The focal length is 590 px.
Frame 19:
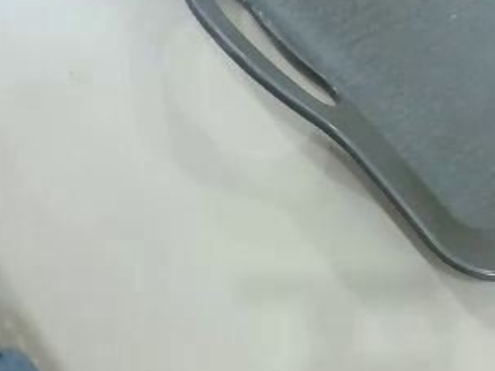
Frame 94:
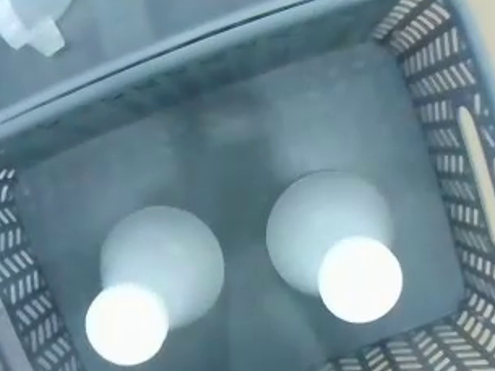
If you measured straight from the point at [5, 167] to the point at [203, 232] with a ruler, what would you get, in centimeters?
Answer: 13.7
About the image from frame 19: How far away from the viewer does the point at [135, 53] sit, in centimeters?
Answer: 28.2
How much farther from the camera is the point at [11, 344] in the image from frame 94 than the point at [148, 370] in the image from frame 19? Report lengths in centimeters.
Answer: 8.2
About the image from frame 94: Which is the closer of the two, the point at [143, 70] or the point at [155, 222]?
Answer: point at [143, 70]
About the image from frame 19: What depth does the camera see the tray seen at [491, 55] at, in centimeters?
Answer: 25.0
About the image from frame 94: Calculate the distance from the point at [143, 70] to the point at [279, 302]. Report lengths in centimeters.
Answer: 19.9
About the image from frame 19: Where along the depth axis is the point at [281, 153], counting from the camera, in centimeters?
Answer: 25.8
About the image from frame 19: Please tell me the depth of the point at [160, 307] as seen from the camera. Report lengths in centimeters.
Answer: 25.0
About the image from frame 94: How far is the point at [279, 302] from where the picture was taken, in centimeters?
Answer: 40.1
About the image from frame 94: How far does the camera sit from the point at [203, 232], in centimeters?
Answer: 38.4
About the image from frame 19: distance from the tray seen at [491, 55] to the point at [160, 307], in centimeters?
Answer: 18.7
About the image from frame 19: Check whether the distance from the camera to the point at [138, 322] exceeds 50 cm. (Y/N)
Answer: N.
